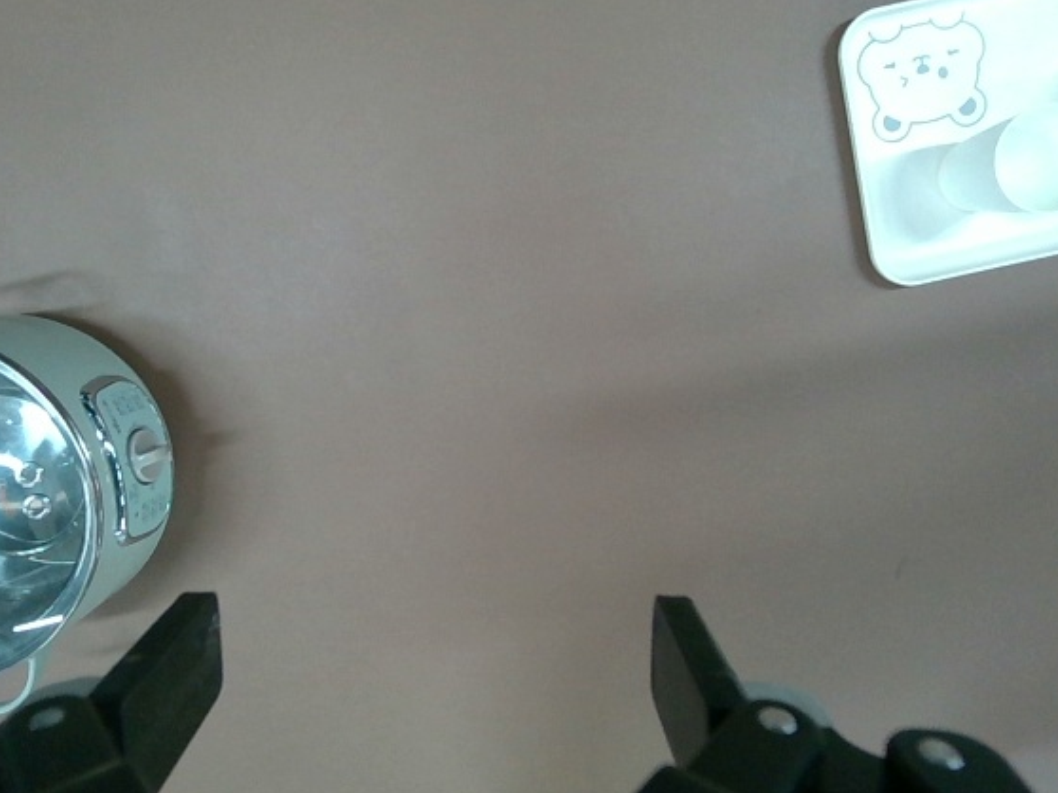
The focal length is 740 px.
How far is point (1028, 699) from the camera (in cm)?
64.1
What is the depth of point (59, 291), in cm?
60.3
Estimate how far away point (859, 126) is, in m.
0.589
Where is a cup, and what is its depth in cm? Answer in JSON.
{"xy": [1021, 167], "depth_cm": 50.9}
